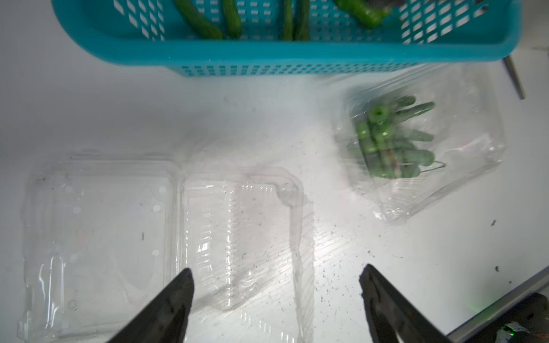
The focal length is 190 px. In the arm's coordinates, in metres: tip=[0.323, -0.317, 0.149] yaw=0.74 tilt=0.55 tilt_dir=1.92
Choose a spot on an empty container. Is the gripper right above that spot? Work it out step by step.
Empty container: pixel (237, 237)
Going straight down, the gripper lands at: (248, 219)
Gap right in the picture: about -0.013 m
Gap up in the picture: about -0.020 m
Picture right, in the arm's axes = (cos(yaw), sin(yaw)) = (cos(0.74), sin(0.74)) = (0.738, 0.674)
Picture up, in the arm's axes = (-sin(yaw), cos(yaw)) = (-0.674, 0.738)
Move = gap right * picture right + gap up * picture up = -0.013 * (0.738, 0.674) + (-0.020) * (-0.674, 0.738) = (0.004, -0.024) m
Target = tip + move = (0.323, -0.317) + (0.004, -0.024) = (0.327, -0.341) m
Distance to move = sqrt(0.004^2 + (-0.024)^2) = 0.024 m
Lined up (within 0.02 m)? 0.024 >= 0.02, so no
